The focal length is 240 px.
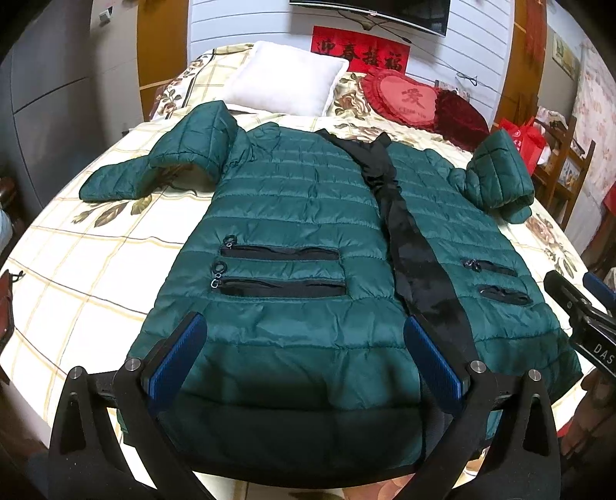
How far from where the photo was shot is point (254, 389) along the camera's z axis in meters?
0.123

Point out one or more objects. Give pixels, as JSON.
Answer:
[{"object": "bed", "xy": [89, 270]}, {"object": "shoulders", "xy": [250, 142]}]

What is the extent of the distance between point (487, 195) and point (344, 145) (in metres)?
0.278

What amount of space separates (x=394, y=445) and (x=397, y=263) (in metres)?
0.150

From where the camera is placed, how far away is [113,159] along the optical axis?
402 mm

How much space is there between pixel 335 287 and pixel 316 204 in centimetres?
12.0

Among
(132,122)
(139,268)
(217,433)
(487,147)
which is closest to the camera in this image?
(217,433)

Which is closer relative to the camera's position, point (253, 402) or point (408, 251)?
point (253, 402)

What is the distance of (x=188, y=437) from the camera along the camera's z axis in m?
0.093

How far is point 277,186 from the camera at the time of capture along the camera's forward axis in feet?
0.968

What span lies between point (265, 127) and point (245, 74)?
1.476ft

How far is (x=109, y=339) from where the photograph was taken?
0.153m

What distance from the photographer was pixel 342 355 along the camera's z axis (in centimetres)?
13.9

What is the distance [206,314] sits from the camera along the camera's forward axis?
0.163 m

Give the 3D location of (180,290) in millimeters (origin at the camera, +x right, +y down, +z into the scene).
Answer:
(-104, 32, 177)

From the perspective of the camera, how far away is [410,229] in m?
0.254

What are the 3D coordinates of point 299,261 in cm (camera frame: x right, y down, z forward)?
(-0.5, 0.8, 20.9)

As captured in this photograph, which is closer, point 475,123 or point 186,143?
point 186,143
